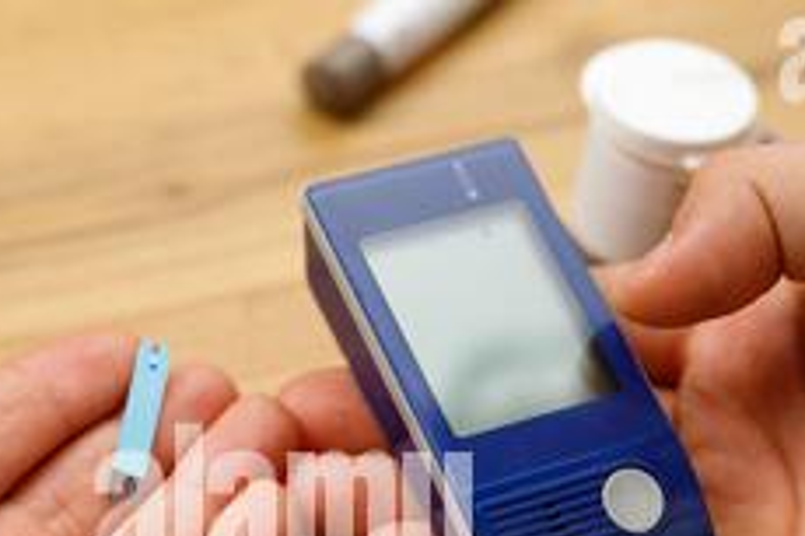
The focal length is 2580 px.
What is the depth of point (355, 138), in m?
0.569
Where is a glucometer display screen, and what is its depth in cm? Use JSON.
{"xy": [488, 317], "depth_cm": 47.7}
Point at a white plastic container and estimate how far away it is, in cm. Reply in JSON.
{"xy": [652, 138], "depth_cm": 51.7}
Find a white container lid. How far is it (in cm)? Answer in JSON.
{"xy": [670, 99], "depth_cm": 52.6}
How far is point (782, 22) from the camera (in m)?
0.602
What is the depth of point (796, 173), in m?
0.471
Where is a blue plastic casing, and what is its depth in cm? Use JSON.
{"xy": [537, 457], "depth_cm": 46.0}
